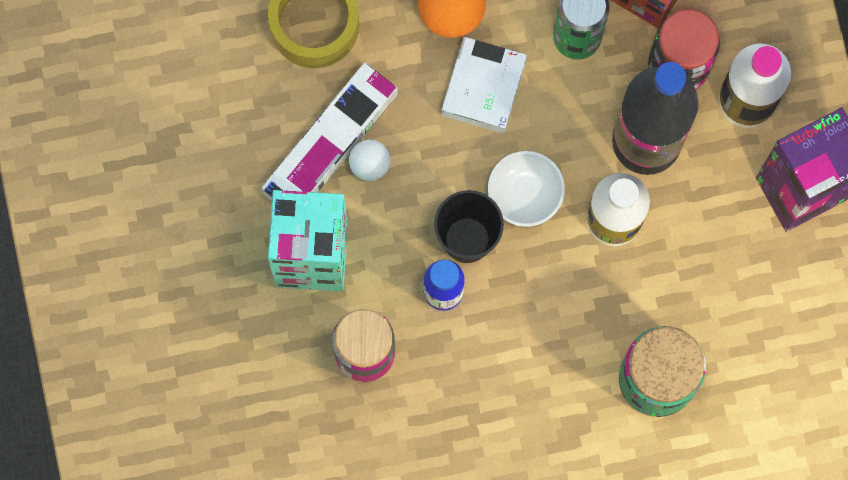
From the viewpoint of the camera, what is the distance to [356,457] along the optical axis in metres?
3.155

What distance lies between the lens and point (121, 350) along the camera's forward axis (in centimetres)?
317.4

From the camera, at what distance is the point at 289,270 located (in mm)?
3071

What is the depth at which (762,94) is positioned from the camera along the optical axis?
10.117 ft

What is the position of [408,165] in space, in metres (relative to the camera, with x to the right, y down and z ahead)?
(-0.017, -0.081, 3.211)

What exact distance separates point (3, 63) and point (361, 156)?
40.9 centimetres

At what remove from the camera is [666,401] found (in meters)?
3.053

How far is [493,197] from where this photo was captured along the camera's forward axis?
3188mm

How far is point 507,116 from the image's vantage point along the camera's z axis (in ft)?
10.469

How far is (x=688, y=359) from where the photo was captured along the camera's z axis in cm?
305.4

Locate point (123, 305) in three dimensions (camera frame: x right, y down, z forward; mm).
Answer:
(-322, 70, 3183)

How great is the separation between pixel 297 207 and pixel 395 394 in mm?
269

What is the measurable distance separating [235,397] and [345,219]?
0.230 metres

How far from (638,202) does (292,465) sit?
463 mm

